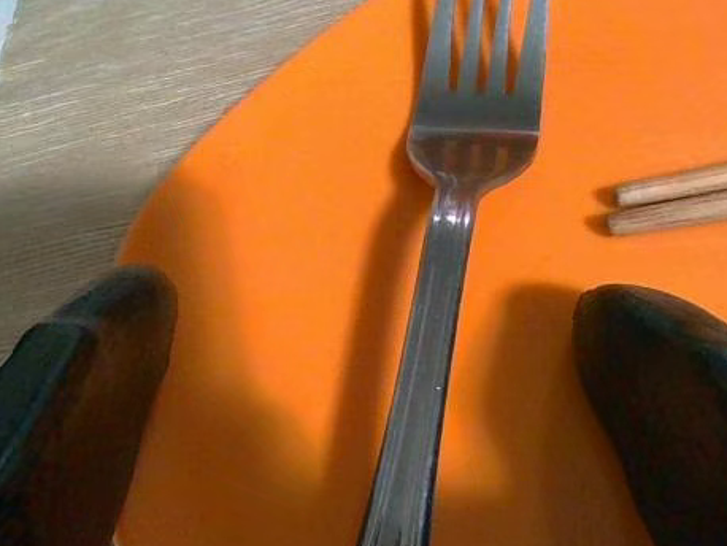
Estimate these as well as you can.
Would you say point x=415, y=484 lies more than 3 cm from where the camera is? Yes
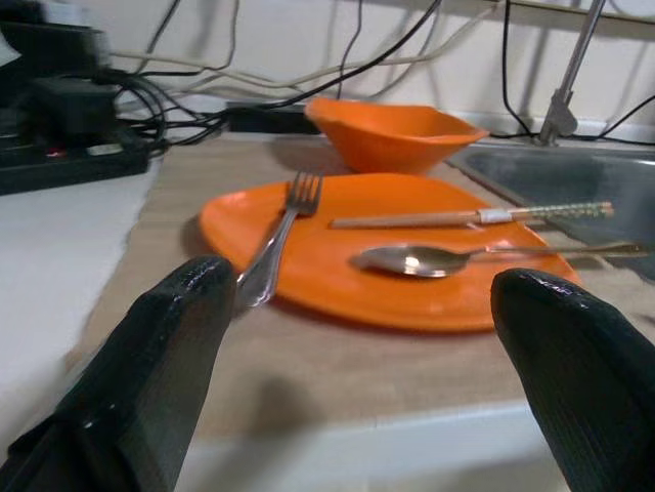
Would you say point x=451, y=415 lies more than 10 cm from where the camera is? Yes
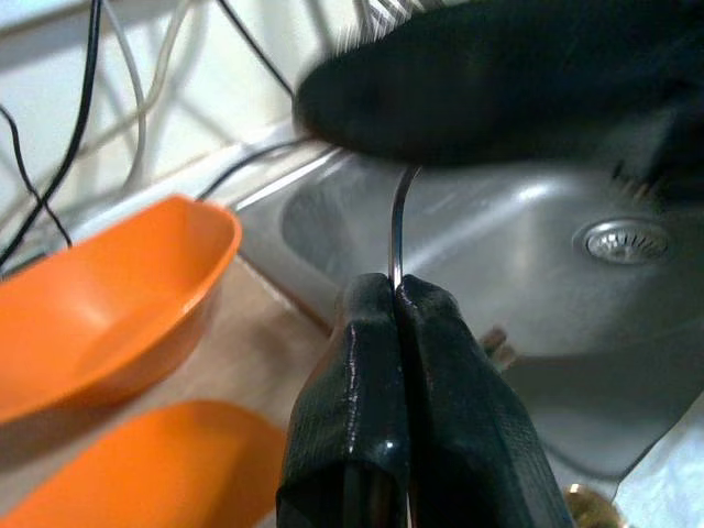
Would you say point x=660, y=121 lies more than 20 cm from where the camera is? No
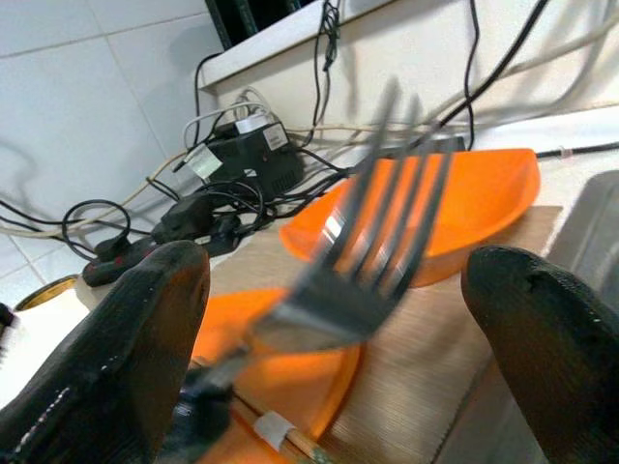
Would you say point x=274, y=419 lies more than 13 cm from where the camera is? Yes
